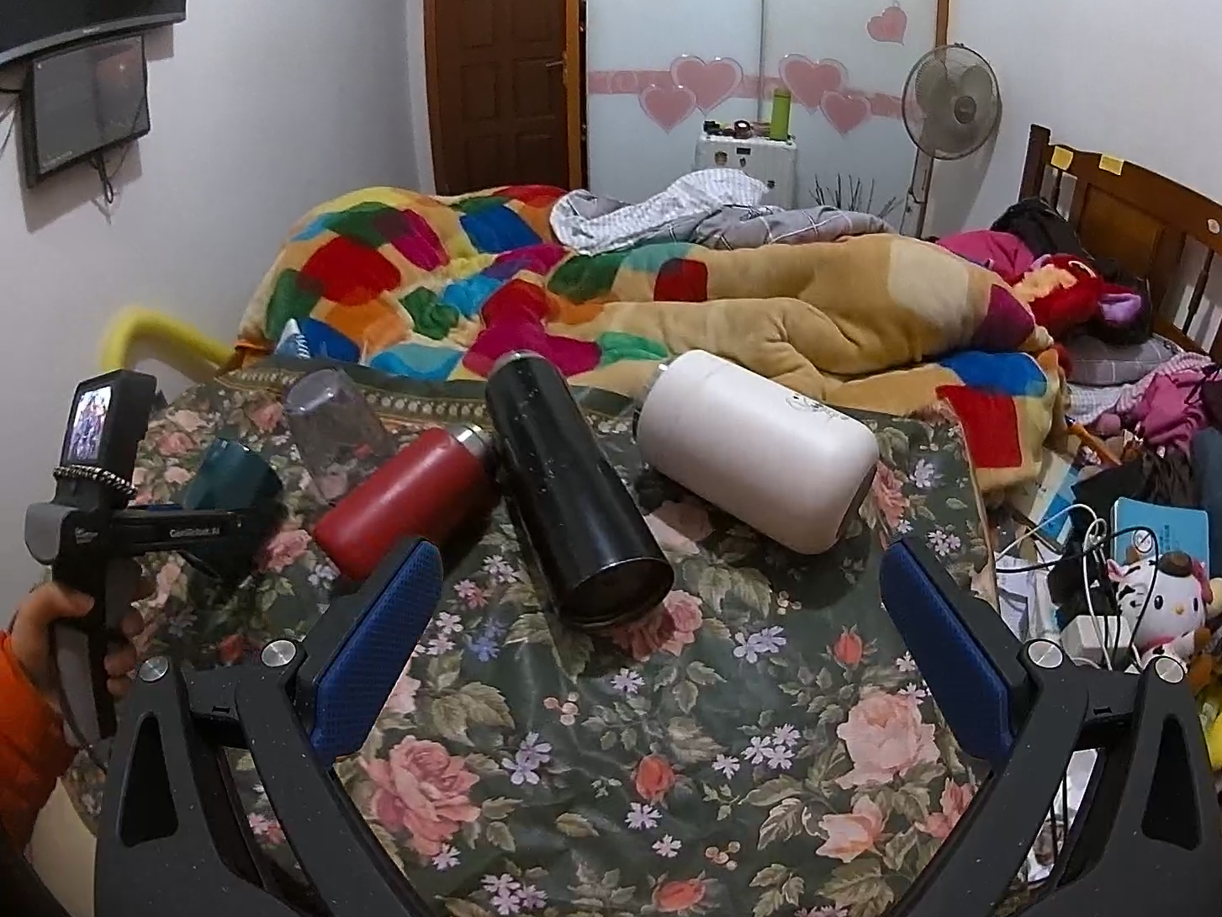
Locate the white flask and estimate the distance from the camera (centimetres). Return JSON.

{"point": [759, 447], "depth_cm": 27}

